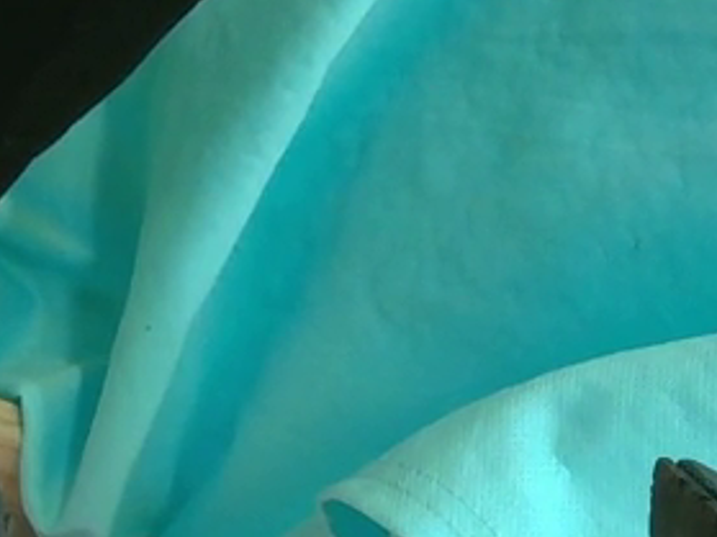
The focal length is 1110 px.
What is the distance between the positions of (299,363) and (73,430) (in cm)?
9.2

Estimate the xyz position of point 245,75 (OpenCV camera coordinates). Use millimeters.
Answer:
(-38, -64, 376)

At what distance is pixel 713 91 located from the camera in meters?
0.294

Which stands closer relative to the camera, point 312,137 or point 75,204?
point 312,137

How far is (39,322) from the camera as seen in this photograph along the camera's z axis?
1.458ft

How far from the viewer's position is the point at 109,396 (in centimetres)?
38.9

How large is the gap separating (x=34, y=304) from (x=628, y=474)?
28.4 centimetres

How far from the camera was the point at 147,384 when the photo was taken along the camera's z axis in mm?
387

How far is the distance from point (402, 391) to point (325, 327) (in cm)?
3.6

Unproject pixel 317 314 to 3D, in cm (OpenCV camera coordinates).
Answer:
(-1.4, 1.6, 37.0)

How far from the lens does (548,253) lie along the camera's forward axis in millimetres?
319

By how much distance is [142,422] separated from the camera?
390 mm

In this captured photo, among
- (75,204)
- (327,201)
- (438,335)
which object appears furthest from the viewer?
(75,204)

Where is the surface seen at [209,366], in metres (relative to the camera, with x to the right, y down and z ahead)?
(-0.054, 0.035, 0.395)

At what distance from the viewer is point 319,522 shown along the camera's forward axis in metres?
0.366

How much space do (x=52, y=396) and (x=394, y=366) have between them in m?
0.136

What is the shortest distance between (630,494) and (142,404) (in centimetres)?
20.2

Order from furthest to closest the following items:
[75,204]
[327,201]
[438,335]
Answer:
[75,204], [327,201], [438,335]

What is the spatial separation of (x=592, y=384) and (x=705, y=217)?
0.214 feet

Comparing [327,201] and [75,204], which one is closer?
[327,201]

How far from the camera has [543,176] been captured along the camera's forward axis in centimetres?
32.3

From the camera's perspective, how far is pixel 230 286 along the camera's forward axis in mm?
387
